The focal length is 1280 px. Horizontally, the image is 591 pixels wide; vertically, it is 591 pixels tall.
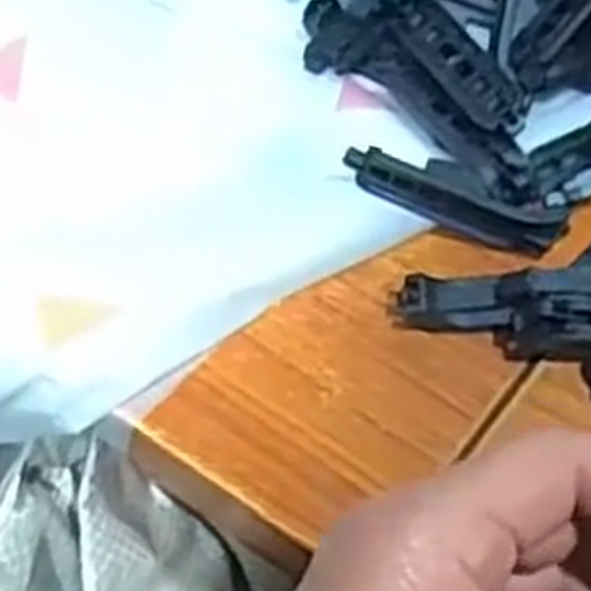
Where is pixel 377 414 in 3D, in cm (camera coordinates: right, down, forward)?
(2.6, 3.8, 40.3)

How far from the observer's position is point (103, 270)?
1.434ft

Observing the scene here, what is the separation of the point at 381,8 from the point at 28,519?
0.224 metres

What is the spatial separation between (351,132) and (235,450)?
0.415 feet

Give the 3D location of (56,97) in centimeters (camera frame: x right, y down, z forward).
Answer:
(-8.5, -7.0, 45.2)

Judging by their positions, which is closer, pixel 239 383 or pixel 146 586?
pixel 239 383

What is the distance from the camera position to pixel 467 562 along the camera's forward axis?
0.837 feet

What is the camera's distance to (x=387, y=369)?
0.412 m

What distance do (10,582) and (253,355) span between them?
0.119 metres

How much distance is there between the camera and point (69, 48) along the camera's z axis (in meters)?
0.458

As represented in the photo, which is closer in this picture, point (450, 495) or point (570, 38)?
point (450, 495)

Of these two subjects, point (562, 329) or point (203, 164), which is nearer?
point (562, 329)

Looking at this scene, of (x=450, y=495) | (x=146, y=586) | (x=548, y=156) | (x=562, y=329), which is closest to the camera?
(x=450, y=495)

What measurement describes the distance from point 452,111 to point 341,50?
0.046 metres

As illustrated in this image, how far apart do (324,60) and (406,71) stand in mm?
30

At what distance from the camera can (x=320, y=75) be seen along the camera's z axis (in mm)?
459

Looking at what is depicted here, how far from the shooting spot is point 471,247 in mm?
440

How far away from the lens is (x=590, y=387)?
40.6cm

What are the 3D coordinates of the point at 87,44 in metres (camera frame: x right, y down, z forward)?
(-0.075, -0.090, 0.460)

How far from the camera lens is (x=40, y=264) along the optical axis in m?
0.435

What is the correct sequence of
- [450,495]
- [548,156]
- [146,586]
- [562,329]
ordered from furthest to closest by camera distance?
1. [146,586]
2. [548,156]
3. [562,329]
4. [450,495]

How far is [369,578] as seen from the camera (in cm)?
25.3

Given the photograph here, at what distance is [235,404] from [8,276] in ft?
0.302
